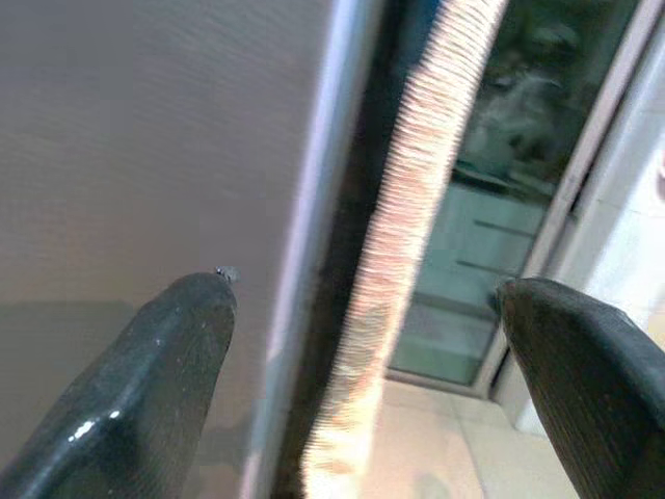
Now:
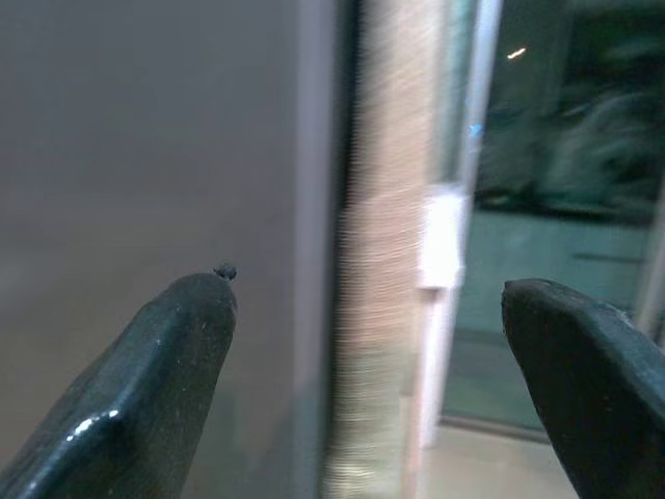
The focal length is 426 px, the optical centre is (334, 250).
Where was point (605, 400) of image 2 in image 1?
on the gripper
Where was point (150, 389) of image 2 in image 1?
on the gripper
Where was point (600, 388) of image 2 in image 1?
on the gripper
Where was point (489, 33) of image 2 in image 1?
out of view
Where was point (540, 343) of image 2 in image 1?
on the gripper
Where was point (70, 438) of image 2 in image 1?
on the gripper
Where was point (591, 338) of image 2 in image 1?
on the gripper
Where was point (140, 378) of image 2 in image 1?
on the gripper
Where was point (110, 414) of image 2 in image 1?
on the gripper
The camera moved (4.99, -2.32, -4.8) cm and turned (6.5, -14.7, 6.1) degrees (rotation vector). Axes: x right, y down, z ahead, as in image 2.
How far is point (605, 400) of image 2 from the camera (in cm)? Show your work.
In image 1: it moves with the camera, so can't triangulate
Depth by eye ≈ 6.6 cm
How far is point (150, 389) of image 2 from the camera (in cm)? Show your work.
In image 1: it moves with the camera, so can't triangulate
Depth by eye ≈ 6.1 cm
